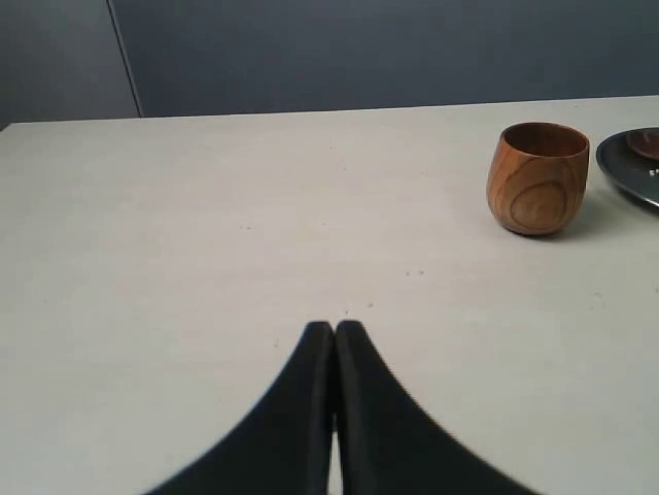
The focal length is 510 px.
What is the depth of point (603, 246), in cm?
41.3
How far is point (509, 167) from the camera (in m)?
0.40
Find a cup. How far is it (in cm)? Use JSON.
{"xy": [538, 178], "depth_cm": 38.7}
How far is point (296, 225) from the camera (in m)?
0.46
